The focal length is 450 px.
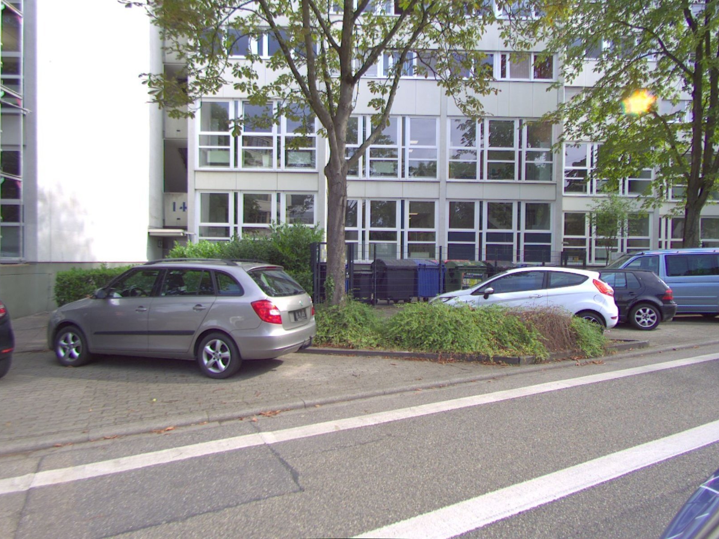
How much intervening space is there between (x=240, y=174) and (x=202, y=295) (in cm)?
1369

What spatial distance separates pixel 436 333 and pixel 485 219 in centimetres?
1475

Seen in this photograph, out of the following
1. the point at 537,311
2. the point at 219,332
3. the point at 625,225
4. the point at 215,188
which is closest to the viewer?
the point at 219,332

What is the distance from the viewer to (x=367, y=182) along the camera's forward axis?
2037cm

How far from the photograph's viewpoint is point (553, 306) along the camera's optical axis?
307 inches

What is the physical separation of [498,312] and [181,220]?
15751 mm

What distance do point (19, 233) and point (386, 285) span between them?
32.6 feet

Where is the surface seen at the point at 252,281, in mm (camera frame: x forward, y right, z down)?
(5772, -1391, 145)

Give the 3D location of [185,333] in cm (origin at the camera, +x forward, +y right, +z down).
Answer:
(585, -228, 81)

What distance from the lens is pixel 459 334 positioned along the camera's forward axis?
7.11 meters

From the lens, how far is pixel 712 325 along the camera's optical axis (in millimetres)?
10744

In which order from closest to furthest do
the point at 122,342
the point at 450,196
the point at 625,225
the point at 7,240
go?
the point at 122,342
the point at 7,240
the point at 450,196
the point at 625,225

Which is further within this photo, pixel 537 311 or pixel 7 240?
pixel 7 240

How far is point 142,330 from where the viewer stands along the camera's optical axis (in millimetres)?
6022

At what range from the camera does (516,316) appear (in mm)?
7412

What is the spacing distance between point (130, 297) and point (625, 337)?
8.43 metres

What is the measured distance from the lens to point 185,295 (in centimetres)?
591

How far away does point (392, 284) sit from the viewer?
46.2 ft

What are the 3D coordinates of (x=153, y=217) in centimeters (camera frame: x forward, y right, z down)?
(1842, -857, -209)

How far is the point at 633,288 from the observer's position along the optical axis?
10630mm

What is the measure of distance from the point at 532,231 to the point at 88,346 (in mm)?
18913

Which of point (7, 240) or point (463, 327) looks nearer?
point (463, 327)

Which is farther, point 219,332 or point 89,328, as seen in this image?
point 89,328
